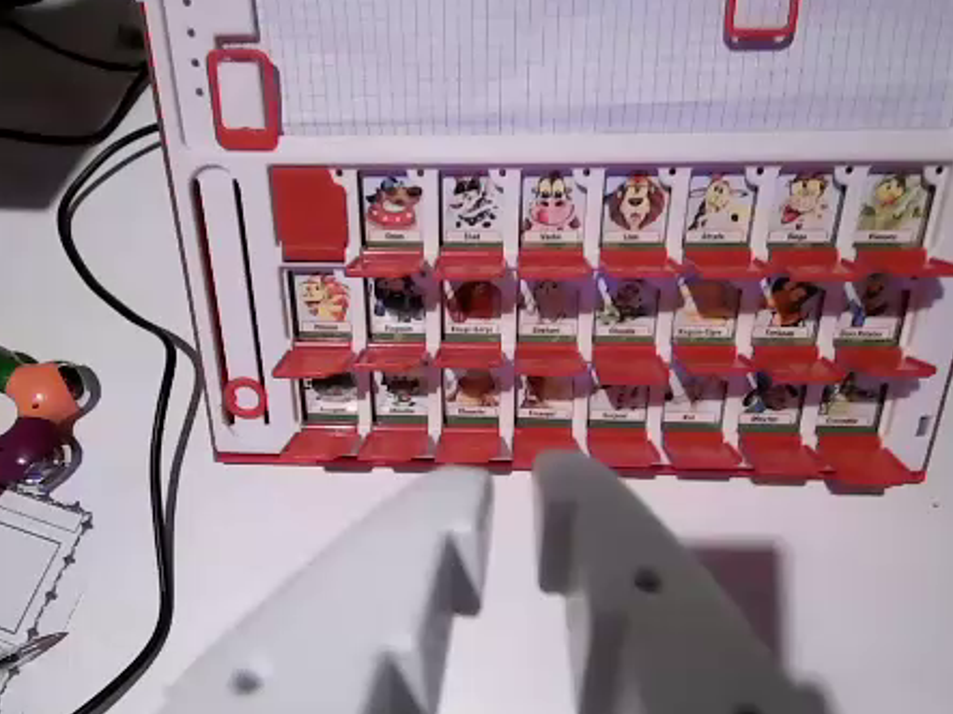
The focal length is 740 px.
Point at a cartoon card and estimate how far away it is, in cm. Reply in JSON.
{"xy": [891, 218], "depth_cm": 27.4}
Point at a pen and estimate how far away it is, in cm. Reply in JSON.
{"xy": [26, 648], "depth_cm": 31.8}
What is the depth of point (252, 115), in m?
0.27
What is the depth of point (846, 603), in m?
0.30
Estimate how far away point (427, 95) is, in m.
0.27
